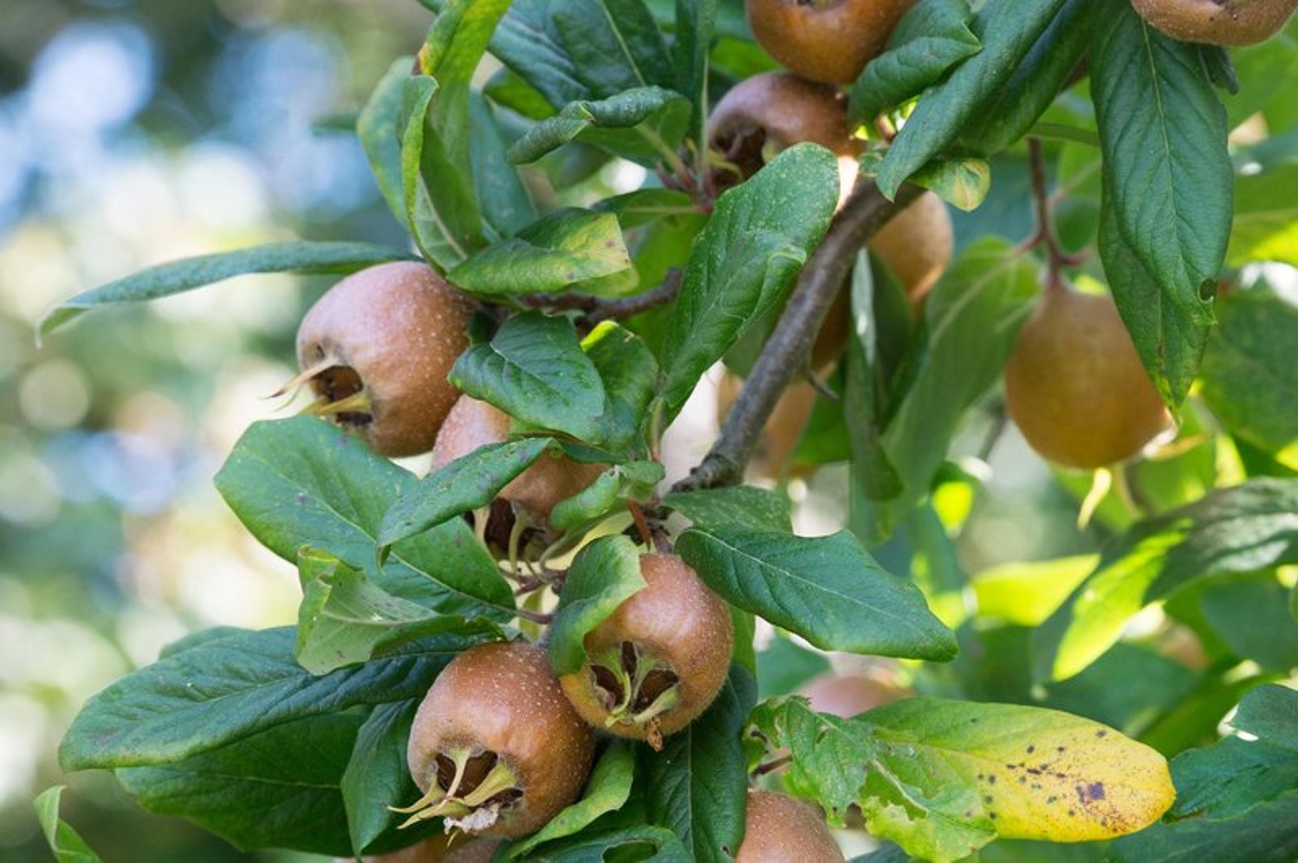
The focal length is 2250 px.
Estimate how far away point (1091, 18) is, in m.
0.491
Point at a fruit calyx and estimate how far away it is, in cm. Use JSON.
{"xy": [466, 790], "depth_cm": 45.1}
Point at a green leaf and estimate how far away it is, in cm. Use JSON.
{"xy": [234, 698], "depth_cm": 46.9}
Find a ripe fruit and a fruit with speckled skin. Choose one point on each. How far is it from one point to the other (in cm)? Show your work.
Ripe fruit: pixel (497, 743), depth ≈ 43.9 cm
Fruit with speckled skin: pixel (654, 656), depth ≈ 43.8 cm
Offset in the image plane ≈ 3.5 cm
Depth offset = 43.9 - 43.8 = 0.1 cm
Straight-line distance = √(offset in the image plane² + depth offset²) = √(3.5² + 0.1²) = 3.5 cm
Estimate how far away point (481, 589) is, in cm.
47.5
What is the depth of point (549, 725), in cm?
44.6
